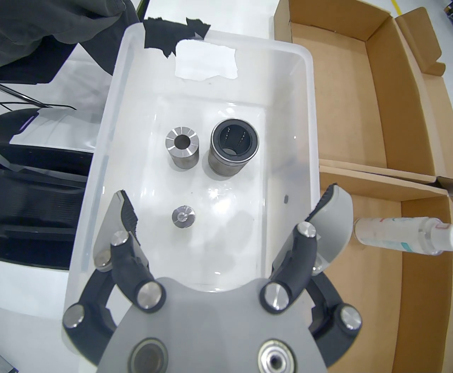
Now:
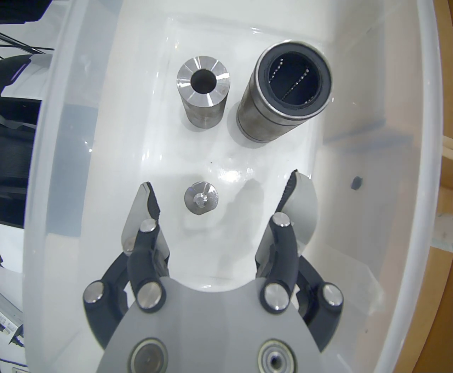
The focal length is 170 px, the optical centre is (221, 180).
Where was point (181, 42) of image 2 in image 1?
[168, 112]
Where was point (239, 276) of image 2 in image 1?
[218, 281]
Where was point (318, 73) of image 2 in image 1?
[249, 134]
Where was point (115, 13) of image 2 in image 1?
[122, 93]
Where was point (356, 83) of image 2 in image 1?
[282, 134]
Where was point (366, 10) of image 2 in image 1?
[284, 88]
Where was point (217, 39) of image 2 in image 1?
[192, 108]
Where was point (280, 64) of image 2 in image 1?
[228, 129]
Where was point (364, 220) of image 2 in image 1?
[292, 222]
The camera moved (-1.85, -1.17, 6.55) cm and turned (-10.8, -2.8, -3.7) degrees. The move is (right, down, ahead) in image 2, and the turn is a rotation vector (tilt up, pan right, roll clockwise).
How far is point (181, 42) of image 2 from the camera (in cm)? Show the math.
Match in image 1: (168, 112)
Lens distortion: too large to triangulate
Estimated depth ≈ 16.6 cm
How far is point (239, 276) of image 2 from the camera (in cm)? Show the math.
Match in image 1: (218, 281)
Lens distortion: small
With the camera's turn undone = (218, 281) rotated by (10.8, 2.8, 3.7) degrees = (221, 241)
Parallax in y = 241 − 276 = -35 px
Pixels from centre = 241 − 180 = 61 px
Depth = (focal length × move down − pixels from centre × move ahead) / parallax = (170 × (-1.17) − 61 × 6.55) / (-35) = (-198.9 − 399.55) / (-35) = -598.45 / (-35) = 17.1 cm
